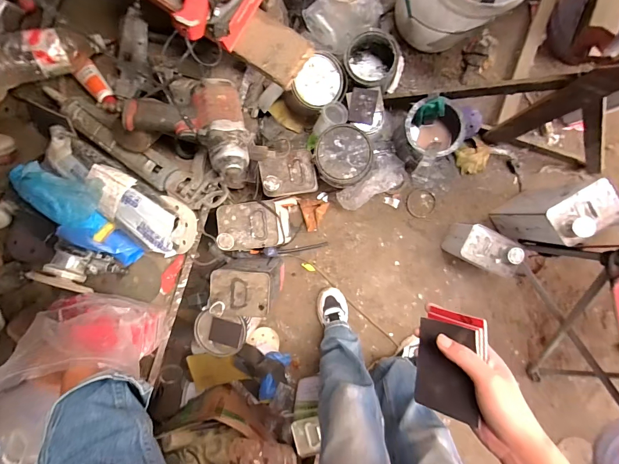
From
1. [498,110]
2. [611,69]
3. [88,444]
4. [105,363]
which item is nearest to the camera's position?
[88,444]

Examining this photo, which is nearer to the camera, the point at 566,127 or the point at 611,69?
the point at 611,69

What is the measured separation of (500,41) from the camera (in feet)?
3.69

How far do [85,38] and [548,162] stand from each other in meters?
1.32

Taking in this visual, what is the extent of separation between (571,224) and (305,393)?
2.839 ft

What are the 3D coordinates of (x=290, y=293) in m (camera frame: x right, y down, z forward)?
(-0.069, 0.216, 1.188)

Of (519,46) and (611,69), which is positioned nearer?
(611,69)

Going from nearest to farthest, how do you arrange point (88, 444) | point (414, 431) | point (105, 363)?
point (88, 444) < point (105, 363) < point (414, 431)

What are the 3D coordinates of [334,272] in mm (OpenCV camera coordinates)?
(89, 144, 1182)

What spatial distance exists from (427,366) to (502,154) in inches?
38.43

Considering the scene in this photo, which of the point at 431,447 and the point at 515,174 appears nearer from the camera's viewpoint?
the point at 431,447

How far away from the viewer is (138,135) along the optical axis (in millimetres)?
600

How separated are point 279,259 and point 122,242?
0.59 metres

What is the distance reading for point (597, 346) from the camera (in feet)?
3.71

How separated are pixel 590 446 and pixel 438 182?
1061 millimetres

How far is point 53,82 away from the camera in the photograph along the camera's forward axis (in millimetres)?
683

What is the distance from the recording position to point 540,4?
1.04 meters

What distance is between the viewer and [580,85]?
2.316ft

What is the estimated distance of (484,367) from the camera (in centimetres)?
32.5

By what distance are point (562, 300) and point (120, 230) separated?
1.36 metres

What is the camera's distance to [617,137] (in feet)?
3.73

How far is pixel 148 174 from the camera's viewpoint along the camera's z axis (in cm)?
65.2

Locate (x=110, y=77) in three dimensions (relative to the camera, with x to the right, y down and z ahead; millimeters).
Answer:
(-411, -318, 695)
